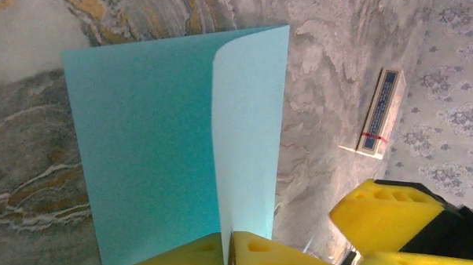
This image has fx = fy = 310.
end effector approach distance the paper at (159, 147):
0.2 in
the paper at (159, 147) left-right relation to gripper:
left
